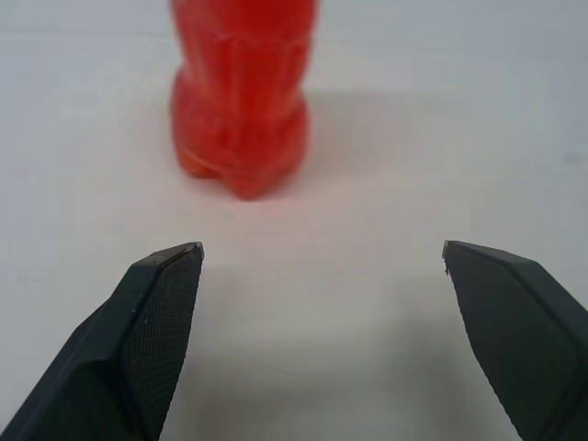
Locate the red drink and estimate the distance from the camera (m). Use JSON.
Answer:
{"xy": [241, 102], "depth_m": 0.100}

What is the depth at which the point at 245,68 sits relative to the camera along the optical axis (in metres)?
0.09

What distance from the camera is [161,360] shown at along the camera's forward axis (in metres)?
0.07

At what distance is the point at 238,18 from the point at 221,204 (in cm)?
6.7

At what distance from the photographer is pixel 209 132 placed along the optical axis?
0.385 ft

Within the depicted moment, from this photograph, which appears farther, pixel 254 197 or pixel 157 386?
pixel 254 197

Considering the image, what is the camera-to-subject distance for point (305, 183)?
0.14 metres

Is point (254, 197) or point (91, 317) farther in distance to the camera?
point (254, 197)

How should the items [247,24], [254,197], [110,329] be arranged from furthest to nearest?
[254,197] → [247,24] → [110,329]

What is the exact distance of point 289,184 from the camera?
143mm

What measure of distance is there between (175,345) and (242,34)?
2.84 inches

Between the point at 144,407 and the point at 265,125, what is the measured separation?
0.283 ft

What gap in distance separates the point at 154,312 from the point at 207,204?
0.228 feet

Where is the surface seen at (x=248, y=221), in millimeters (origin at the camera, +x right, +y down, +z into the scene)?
(-17, 0, 133)

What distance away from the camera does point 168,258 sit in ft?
0.26

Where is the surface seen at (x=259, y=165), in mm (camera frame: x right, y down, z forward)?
(-12, -20, 128)

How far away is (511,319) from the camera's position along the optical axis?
0.235ft

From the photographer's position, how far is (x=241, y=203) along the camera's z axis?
13.6 cm
